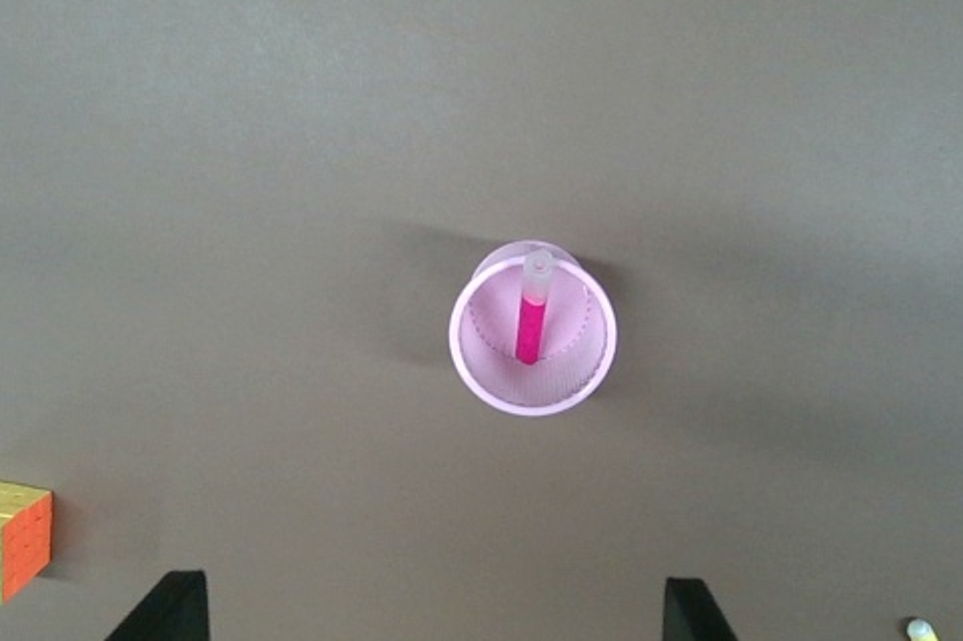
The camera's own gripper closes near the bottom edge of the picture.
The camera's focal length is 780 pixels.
Is the gripper to the left of the pink cup @ (530,330) in the image? Yes or no? Answer: yes
What distance separates the pink cup @ (530,330) from the camera? In cm, please. Roughly is fine. Answer: 46 cm
